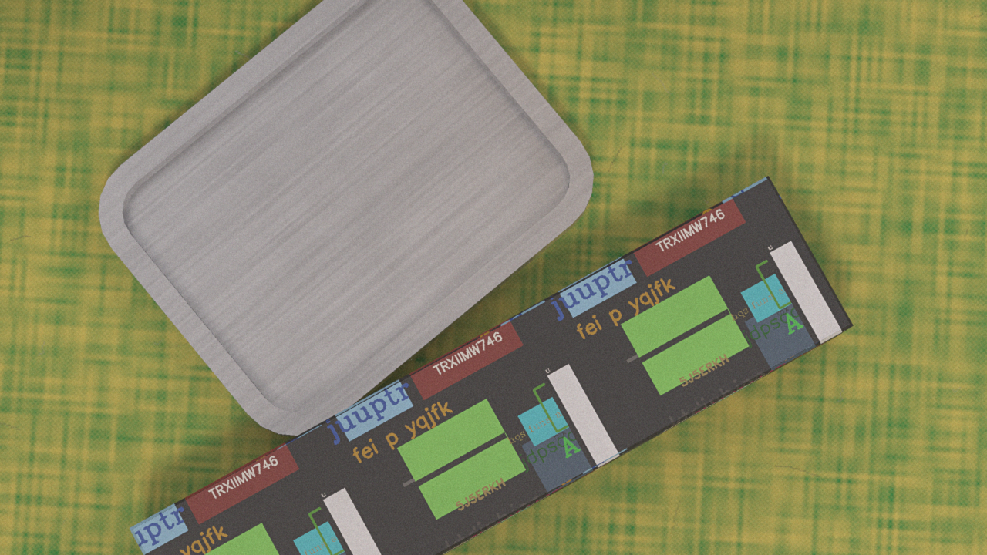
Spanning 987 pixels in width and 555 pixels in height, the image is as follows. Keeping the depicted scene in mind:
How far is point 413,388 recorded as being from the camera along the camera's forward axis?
82.8cm

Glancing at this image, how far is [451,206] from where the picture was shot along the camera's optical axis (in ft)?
2.840

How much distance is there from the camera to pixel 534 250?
2.808 ft

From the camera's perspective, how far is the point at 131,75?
0.872 metres

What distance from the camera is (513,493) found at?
825 mm

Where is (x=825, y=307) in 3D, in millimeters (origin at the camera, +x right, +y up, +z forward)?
(91, -8, 830)

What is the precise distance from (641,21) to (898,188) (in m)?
0.088

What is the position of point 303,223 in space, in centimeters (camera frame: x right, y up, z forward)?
(-5.4, 1.6, 86.5)

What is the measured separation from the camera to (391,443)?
826 mm

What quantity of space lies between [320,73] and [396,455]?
118mm

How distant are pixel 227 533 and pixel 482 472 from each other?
0.071 meters

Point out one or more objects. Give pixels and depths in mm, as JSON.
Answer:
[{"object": "box", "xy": [530, 398], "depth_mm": 827}]

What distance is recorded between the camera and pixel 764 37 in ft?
2.865

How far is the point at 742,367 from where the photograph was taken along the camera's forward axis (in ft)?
2.717

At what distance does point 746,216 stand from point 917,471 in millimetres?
93
